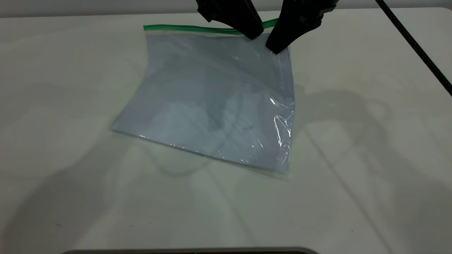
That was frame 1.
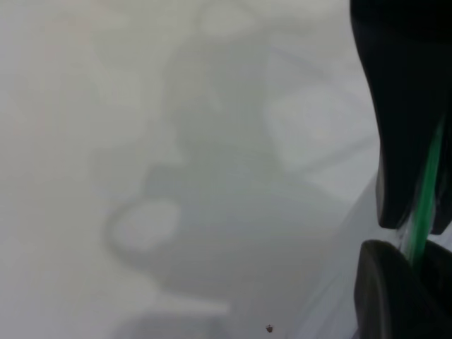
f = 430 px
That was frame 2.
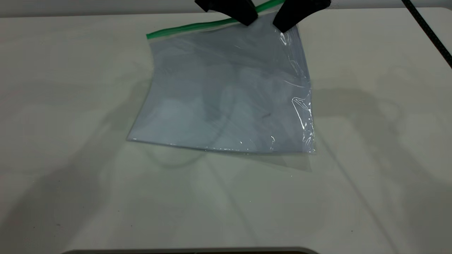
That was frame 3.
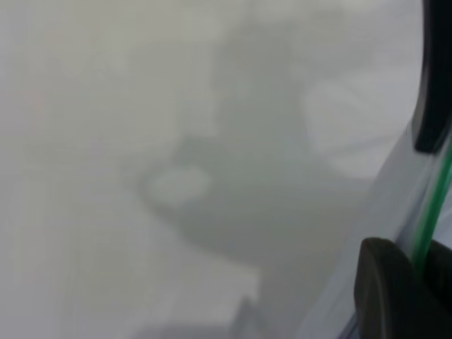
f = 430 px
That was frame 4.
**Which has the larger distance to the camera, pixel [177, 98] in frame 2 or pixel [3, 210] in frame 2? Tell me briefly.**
My answer is pixel [177, 98] in frame 2.

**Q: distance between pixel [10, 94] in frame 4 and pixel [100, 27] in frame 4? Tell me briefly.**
Looks like 3.3 in.

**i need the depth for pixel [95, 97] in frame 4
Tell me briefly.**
Looks like 12.5 in.

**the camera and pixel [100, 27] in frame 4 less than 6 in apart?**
no

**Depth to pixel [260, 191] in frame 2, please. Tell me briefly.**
I'd estimate 11.9 in.

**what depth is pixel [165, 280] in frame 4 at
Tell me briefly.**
10.9 in, roughly.

